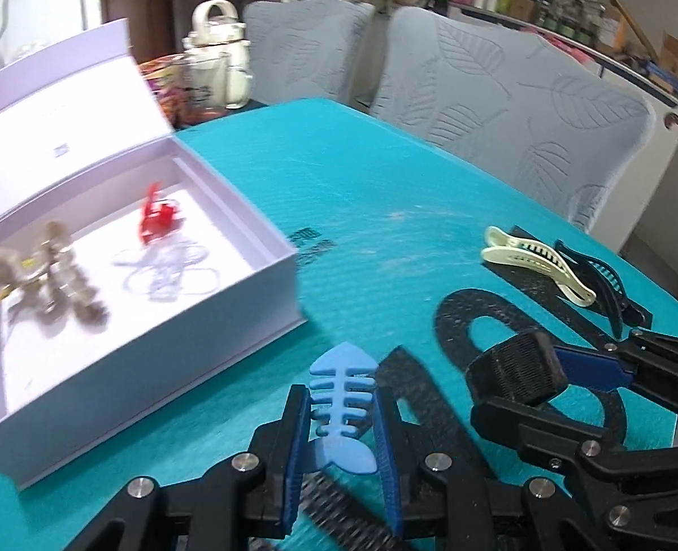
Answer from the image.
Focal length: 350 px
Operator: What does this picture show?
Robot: A robot's gripper holds a blue fishbone-shaped clip over a turquoise table, with an open pale box of small items on the left and more clips on the right.
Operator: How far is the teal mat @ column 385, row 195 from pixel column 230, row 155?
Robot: 0.178 m
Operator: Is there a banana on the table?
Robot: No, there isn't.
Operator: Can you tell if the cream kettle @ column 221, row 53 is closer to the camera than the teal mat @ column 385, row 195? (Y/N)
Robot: N
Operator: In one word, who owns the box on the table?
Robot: Unknown
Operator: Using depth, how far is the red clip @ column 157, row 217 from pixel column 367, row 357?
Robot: 0.219 m
